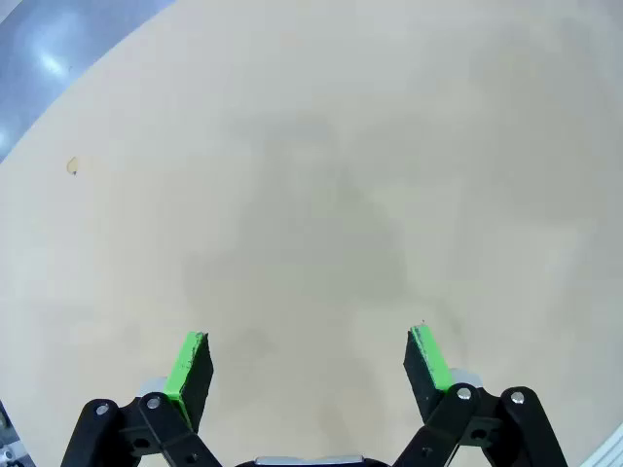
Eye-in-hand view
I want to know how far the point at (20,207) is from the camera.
28.1 centimeters
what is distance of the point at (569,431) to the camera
20.7 centimeters
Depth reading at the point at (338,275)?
24.3 centimeters
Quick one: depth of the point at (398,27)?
26.2 centimeters
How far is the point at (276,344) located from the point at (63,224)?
22.5 centimeters
